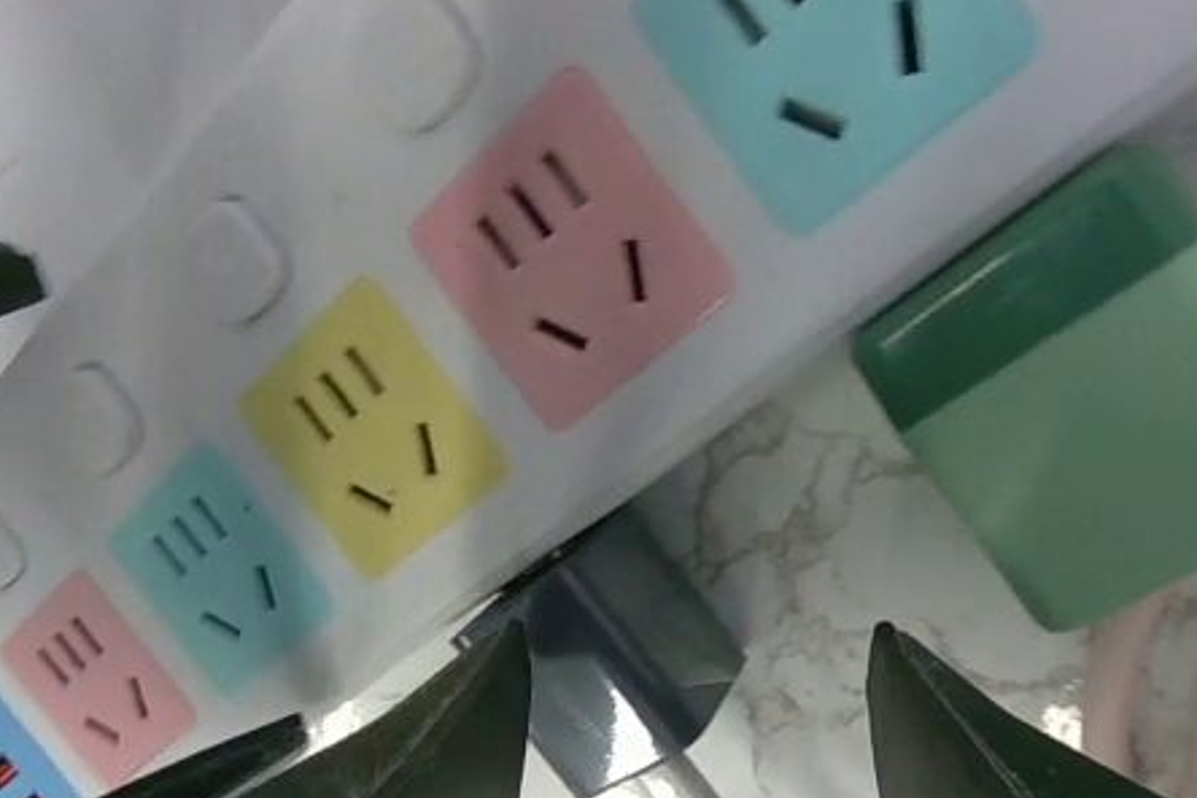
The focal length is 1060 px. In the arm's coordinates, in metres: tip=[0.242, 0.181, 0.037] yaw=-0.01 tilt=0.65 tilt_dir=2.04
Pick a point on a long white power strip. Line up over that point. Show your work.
Long white power strip: at (591, 136)
Going straight down, the gripper lands at: (753, 589)
Error right in the image ≈ -0.010 m
Error up in the image ≈ 0.070 m
Image right, in the arm's axes = (cos(yaw), sin(yaw)) = (cos(-0.01), sin(-0.01)) = (1.000, -0.010)
Image up, in the arm's axes = (-sin(yaw), cos(yaw)) = (0.010, 1.000)
Move = error right × image right + error up × image up = -0.010 × (1.000, -0.010) + 0.070 × (0.010, 1.000) = (-0.009, 0.070) m
New position = tip + move = (0.242, 0.181) + (-0.009, 0.070) = (0.233, 0.251) m
Distance to move = √((-0.009)² + 0.070²) = 0.071 m
Lined up before the move (within 0.02 m)? 0.071 ≥ 0.02, so no
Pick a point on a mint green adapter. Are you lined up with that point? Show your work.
Mint green adapter: at (1095, 384)
Going straight down, the gripper lands at: (753, 589)
Error right in the image ≈ 0.050 m
Error up in the image ≈ 0.042 m
Image right, in the arm's axes = (cos(yaw), sin(yaw)) = (cos(-0.01), sin(-0.01)) = (1.000, -0.010)
Image up, in the arm's axes = (-sin(yaw), cos(yaw)) = (0.010, 1.000)
Move = error right × image right + error up × image up = 0.050 × (1.000, -0.010) + 0.042 × (0.010, 1.000) = (0.050, 0.042) m
New position = tip + move = (0.242, 0.181) + (0.050, 0.042) = (0.292, 0.223) m
Distance to move = √(0.050² + 0.042²) = 0.065 m
Lined up (within 0.02 m)? 0.065 ≥ 0.02, so no
